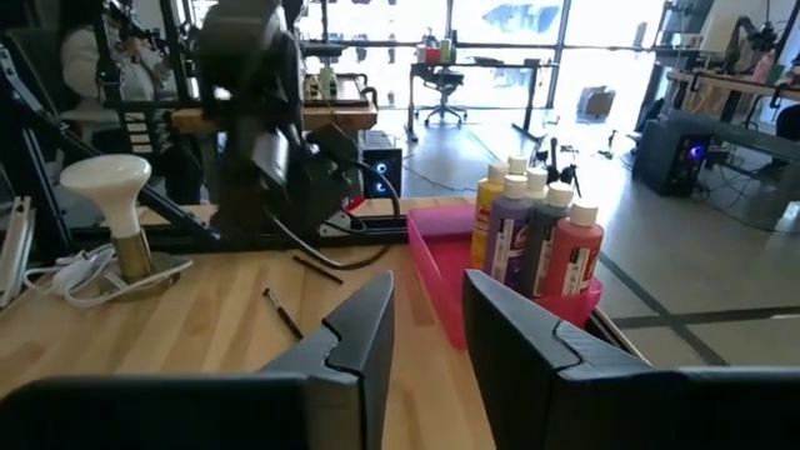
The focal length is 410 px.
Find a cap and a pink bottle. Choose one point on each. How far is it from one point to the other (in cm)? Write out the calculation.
Cap: pixel (559, 193), depth ≈ 47.3 cm
Pink bottle: pixel (579, 231), depth ≈ 43.4 cm
Difference in the image plane ≈ 4.5 cm
Depth difference = 47.3 − 43.4 = 3.9 cm
Distance = √(difference in the image plane² + depth difference²) = √(4.5² + 3.9²) = 6.0 cm
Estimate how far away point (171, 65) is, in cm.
160.8
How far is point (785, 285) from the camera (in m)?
2.025
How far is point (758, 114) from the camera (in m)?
2.864
